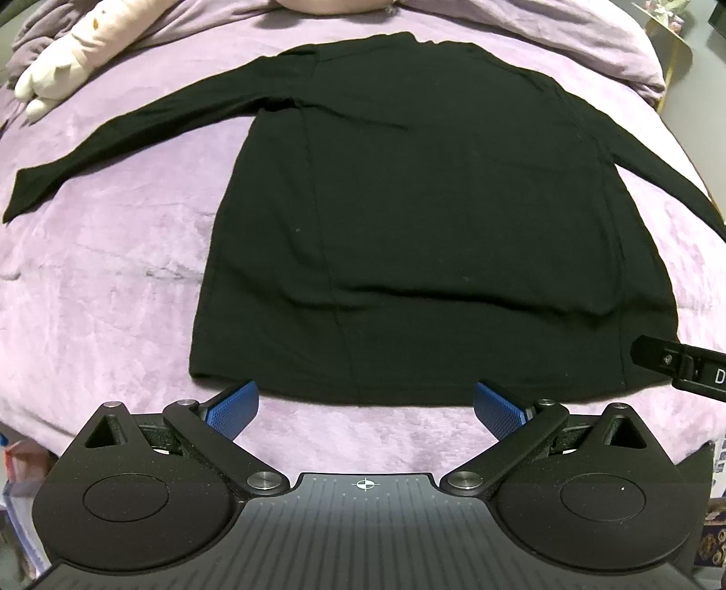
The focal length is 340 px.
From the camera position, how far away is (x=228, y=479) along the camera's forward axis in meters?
0.061

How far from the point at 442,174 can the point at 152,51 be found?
2.199 feet

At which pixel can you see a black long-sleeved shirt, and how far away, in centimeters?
[409,218], 26.9 centimeters

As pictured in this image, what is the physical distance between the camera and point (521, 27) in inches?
18.54

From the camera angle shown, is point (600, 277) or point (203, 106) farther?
point (203, 106)

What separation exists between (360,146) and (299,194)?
8.3 cm

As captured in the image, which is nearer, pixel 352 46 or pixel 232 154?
pixel 232 154

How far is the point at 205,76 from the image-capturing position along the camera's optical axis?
38.3 centimetres

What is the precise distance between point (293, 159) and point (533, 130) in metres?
0.285

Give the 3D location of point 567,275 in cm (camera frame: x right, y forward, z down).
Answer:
(17.7, 25.5, -1.9)

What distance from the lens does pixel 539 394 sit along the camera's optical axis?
0.224 meters

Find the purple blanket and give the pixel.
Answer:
(114, 295)

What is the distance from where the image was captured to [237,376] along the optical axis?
0.214 meters

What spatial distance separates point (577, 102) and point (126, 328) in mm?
644

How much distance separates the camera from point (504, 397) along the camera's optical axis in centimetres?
10.7

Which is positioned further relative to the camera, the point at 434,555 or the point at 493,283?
the point at 493,283

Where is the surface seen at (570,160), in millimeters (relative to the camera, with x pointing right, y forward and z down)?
(241, 317, -160)

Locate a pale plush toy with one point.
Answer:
(68, 59)

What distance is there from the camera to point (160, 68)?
408 millimetres

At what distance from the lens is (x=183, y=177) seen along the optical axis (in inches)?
11.32
